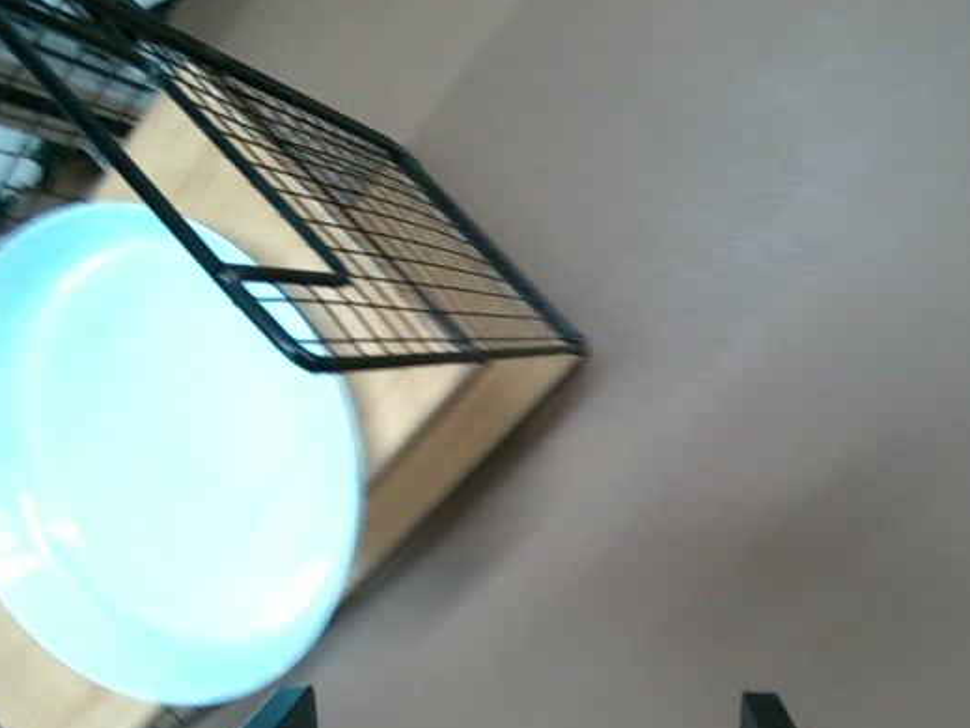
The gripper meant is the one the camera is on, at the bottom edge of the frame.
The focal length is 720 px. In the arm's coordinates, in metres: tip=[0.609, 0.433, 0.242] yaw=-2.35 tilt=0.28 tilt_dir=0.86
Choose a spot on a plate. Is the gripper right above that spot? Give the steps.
Plate: pixel (174, 471)
Where the gripper would land: (683, 493)
Gap right in the image ~ -0.180 m
Gap up in the image ~ 0.036 m
Image right, in the arm's axes = (cos(yaw), sin(yaw)) = (cos(-2.35), sin(-2.35)) = (-0.703, -0.711)
Image up, in the arm's axes = (-sin(yaw), cos(yaw)) = (0.711, -0.703)
Move = gap right * image right + gap up * image up = -0.180 * (-0.703, -0.711) + 0.036 * (0.711, -0.703) = (0.152, 0.103) m
New position = tip + move = (0.609, 0.433) + (0.152, 0.103) = (0.761, 0.536) m
Length of the move = sqrt(0.152**2 + 0.103**2) = 0.184 m
Lined up (within 0.02 m)? 0.184 >= 0.02, so no
